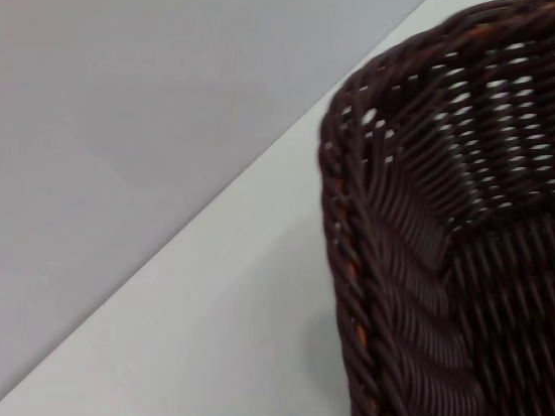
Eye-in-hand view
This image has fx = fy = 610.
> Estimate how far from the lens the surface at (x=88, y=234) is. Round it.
It's about 0.30 meters away.
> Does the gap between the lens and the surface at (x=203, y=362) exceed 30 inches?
no
